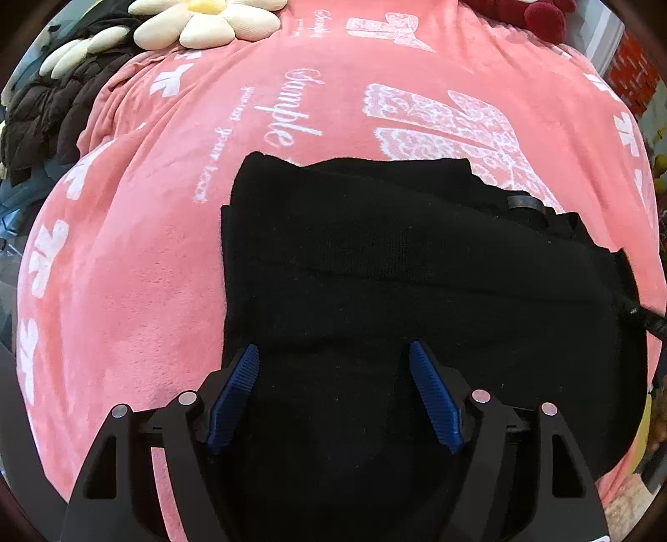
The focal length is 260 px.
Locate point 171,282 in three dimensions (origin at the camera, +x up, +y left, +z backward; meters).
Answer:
(-0.001, 0.100, -0.137)

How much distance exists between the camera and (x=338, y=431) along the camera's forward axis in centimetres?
10.1

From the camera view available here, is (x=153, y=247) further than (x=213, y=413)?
Yes

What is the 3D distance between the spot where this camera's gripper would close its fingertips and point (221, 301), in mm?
66

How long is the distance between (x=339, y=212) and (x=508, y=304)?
11.1 centimetres

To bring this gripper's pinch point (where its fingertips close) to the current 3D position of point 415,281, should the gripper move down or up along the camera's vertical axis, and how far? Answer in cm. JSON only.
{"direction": "up", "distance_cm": 3.4}

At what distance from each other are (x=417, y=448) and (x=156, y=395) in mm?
143

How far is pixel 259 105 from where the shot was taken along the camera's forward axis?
0.683 feet

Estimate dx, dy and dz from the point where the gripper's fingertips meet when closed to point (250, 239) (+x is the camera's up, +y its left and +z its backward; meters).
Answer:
(0.057, 0.044, -0.002)

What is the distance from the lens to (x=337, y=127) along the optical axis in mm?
184

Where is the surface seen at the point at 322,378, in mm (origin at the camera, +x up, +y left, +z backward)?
(-44, 5, -111)

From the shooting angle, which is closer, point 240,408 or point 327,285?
point 240,408

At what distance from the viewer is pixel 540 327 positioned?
12.1cm

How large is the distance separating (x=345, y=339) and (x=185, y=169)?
18.7 centimetres

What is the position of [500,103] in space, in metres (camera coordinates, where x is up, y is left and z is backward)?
(0.294, -0.275, -0.285)

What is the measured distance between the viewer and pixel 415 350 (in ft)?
0.353

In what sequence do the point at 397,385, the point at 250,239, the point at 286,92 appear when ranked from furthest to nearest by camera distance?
1. the point at 286,92
2. the point at 250,239
3. the point at 397,385

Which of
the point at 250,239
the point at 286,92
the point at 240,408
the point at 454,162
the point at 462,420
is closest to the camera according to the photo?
the point at 462,420

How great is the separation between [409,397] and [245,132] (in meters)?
0.228

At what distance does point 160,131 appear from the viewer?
0.733ft

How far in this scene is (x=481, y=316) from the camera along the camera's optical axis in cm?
12.3

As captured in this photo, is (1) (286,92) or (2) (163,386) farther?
(1) (286,92)

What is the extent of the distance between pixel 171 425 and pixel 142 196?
0.205 meters

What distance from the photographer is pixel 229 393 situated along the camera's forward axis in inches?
3.11

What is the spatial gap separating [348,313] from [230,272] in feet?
0.212

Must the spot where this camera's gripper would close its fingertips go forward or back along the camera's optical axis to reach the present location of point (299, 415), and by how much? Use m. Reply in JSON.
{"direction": "back", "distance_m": 0.026}

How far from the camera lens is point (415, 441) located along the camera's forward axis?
3.88 inches
